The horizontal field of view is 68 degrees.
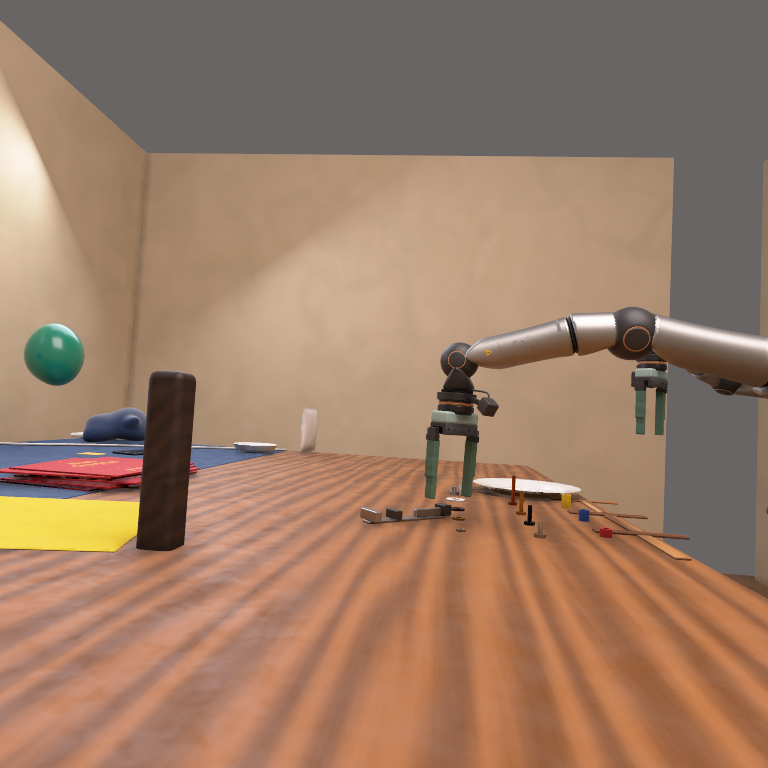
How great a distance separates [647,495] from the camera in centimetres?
360.4

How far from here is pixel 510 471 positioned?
213.5 centimetres

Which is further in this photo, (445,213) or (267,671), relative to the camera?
(445,213)

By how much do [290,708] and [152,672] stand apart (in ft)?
0.358

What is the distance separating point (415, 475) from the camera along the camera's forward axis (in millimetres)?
1799

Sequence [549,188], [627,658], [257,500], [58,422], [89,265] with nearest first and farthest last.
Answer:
[627,658]
[257,500]
[58,422]
[89,265]
[549,188]

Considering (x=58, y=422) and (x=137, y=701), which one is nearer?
(x=137, y=701)

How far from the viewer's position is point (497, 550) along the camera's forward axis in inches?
32.39

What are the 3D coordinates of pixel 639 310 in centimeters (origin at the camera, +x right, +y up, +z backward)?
(40.9, 11.8, -90.4)

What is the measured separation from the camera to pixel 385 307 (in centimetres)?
384.4

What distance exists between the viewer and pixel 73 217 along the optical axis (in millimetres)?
3323

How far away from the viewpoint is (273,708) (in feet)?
1.166

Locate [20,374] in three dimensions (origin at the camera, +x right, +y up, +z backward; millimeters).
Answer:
(-1913, 50, -2968)

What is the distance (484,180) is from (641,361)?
286.1 cm

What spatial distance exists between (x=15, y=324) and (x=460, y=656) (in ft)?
10.494

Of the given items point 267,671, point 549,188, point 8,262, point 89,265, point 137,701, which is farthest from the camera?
point 549,188

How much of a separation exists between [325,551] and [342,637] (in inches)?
11.43

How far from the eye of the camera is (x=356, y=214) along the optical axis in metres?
3.903

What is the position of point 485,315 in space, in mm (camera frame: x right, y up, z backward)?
(679, 458, -3774)

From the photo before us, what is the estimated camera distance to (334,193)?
12.885 feet

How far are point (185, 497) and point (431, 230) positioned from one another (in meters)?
3.370

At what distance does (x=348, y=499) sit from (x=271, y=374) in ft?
9.116

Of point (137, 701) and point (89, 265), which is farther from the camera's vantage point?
point (89, 265)
